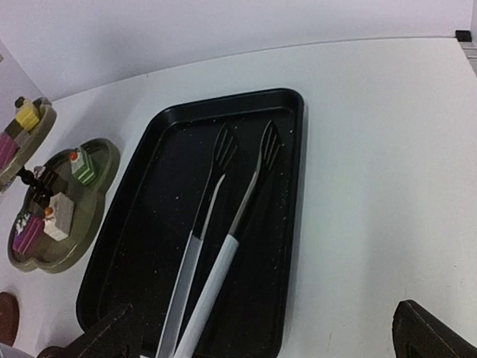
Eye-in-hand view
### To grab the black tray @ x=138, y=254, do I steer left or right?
From what I can see, left.

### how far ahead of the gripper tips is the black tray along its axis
Still 186 mm.

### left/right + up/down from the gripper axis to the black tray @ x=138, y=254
You'd move 152 mm to the left and 140 mm down.

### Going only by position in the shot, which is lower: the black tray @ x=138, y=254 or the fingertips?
In the shot, the fingertips appear lower than the black tray @ x=138, y=254.

